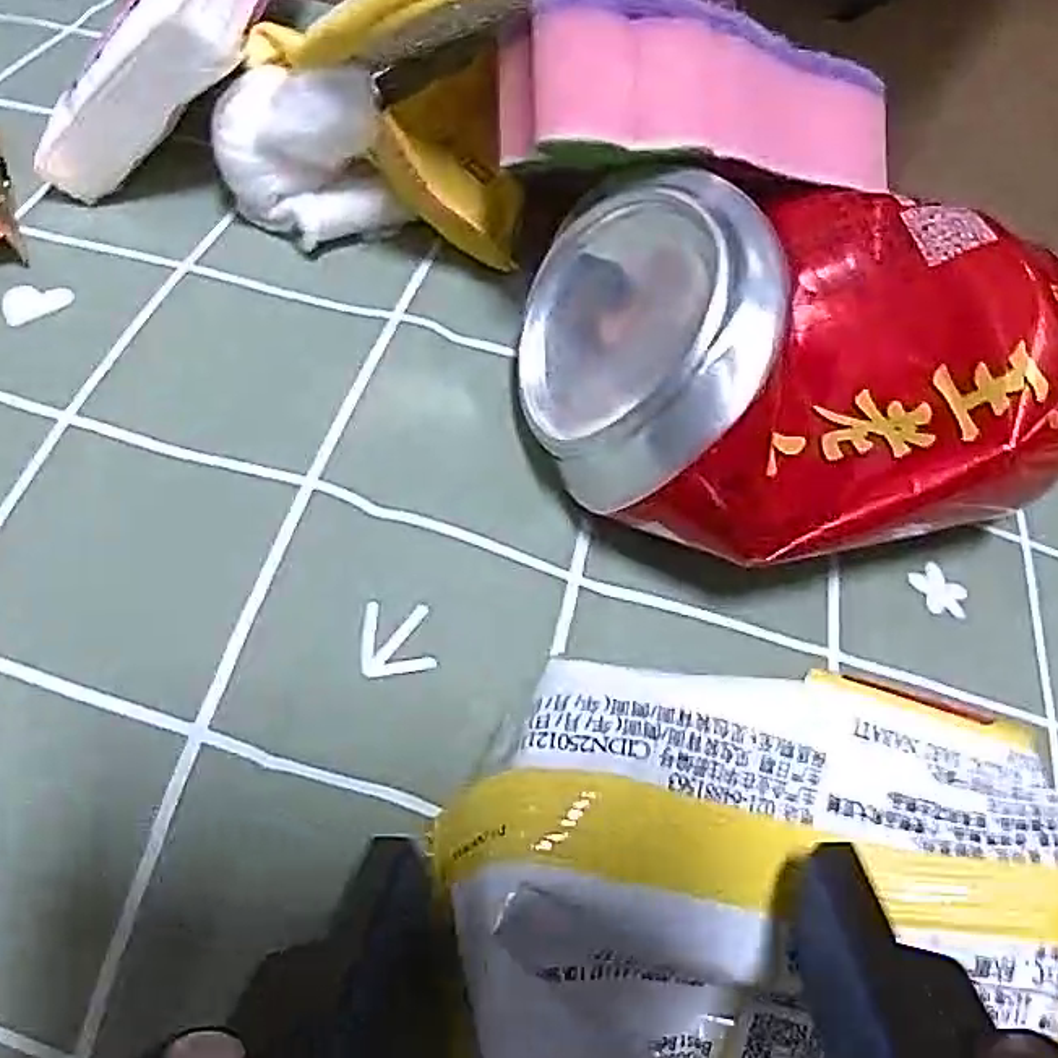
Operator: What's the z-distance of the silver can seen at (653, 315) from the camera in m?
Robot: 0.156 m.
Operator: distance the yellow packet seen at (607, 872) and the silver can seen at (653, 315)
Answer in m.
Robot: 0.090 m.
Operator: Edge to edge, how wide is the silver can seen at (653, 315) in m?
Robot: 0.055 m.
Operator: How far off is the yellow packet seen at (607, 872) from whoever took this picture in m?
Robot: 0.109 m.
